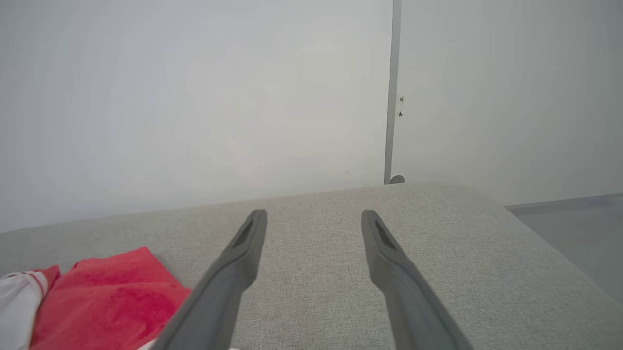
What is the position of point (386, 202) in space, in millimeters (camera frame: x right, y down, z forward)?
(130, 49, 416)

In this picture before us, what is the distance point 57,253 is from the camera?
0.372m

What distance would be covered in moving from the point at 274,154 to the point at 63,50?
486 mm

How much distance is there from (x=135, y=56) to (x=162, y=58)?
5.5 centimetres

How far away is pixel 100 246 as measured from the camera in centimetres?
37.5

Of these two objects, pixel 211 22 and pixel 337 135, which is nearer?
pixel 211 22

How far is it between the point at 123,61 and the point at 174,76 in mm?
104

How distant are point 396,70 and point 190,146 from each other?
53.2 cm

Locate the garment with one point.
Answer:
[106, 292]

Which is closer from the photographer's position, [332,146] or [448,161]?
[332,146]

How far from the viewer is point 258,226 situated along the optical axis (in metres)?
0.099

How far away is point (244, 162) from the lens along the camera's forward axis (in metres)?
0.607

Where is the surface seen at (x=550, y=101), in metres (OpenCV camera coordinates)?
(0.672, -0.204, 0.653)

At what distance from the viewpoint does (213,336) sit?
63mm

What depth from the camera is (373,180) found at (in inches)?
25.91

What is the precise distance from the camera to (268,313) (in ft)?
0.811

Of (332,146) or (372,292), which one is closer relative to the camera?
(372,292)

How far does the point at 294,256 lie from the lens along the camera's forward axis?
0.312m
